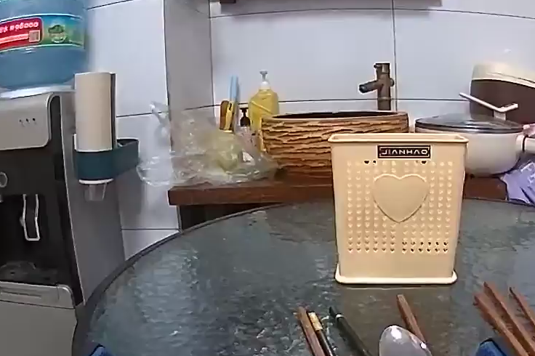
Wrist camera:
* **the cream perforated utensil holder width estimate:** 13.2 centimetres
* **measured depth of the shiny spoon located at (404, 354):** 31.5 centimetres
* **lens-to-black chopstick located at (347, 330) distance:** 38.2 centimetres
